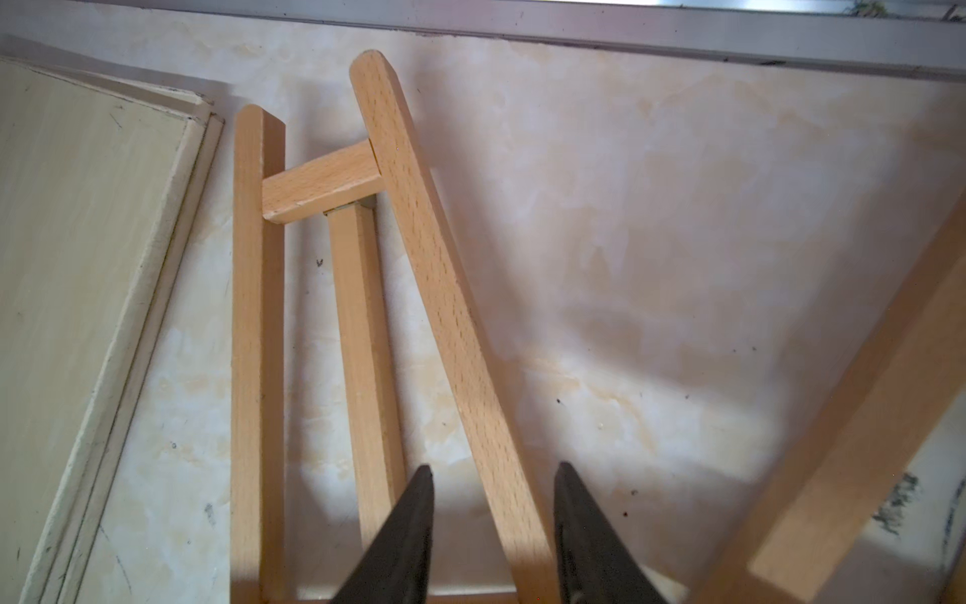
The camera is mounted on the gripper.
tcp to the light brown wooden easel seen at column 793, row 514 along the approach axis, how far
0.007 m
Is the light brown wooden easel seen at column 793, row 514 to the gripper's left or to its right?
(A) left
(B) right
B
